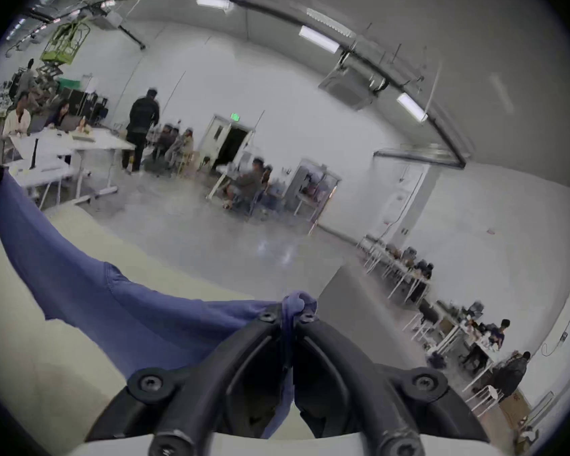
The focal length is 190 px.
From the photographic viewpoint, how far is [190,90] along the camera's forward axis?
496.2cm

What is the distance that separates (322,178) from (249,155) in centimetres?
280.6

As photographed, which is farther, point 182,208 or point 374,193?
point 374,193

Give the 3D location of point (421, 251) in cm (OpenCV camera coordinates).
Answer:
(484.2, 84.8, 564.8)

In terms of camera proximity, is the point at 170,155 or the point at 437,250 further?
the point at 437,250

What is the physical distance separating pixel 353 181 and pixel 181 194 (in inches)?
242.19

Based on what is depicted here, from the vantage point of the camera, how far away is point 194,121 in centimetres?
545.5

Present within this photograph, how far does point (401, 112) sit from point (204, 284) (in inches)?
296.46

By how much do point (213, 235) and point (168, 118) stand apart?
222.64 inches

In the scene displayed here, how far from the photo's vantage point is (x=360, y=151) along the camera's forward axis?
21.833ft

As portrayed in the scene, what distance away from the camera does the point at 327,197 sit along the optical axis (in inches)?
284.21

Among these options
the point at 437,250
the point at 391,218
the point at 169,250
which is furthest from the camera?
the point at 391,218

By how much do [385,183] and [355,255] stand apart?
12.416 ft

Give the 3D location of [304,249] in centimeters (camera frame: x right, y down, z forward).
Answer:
(41.7, 45.1, 406.0)

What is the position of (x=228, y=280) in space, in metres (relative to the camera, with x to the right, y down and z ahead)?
(-0.610, 0.571, 1.951)

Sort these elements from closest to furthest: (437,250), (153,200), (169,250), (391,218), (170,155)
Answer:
(169,250) < (153,200) < (170,155) < (437,250) < (391,218)

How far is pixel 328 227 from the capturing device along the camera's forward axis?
25.117 ft

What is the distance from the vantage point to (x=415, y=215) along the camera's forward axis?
644.2 cm

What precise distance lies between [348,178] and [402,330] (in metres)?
7.145

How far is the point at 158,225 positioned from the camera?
6.775 feet

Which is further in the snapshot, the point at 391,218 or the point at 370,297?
the point at 391,218

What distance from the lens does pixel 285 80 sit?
5347mm

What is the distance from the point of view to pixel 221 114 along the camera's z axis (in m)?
5.529
